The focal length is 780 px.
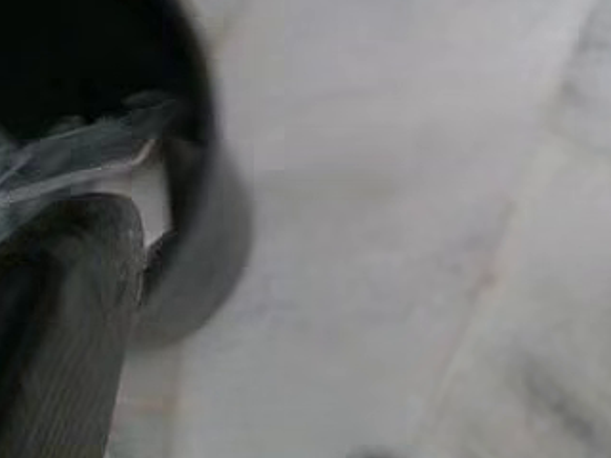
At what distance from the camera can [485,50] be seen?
0.738 meters

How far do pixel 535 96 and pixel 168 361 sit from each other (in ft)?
1.375

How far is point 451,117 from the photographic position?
2.390ft

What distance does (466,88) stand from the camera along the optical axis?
2.402ft

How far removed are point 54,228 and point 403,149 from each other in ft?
2.166

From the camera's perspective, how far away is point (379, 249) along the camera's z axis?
71.1cm

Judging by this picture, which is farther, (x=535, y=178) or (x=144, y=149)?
(x=535, y=178)

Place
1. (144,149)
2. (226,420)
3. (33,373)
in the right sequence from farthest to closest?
(226,420)
(144,149)
(33,373)

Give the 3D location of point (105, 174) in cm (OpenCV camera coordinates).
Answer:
(-16.4, -4.5, 62.8)

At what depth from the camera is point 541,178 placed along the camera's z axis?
711 mm

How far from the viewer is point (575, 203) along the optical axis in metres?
0.704

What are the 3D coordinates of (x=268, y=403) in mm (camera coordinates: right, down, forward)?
(-34, 152, 697)

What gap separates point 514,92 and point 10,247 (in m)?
0.701

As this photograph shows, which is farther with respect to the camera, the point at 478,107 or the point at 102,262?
the point at 478,107

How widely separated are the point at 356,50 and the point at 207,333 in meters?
0.306

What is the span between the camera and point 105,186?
622 mm

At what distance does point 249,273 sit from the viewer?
72.0 cm

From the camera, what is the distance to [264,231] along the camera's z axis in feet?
2.382

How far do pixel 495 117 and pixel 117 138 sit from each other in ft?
1.138

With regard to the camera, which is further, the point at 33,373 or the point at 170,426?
the point at 170,426

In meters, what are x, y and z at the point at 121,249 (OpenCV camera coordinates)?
(-0.022, 0.002, 0.093)

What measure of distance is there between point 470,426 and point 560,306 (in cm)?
13.0

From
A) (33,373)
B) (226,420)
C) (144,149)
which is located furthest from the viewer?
(226,420)
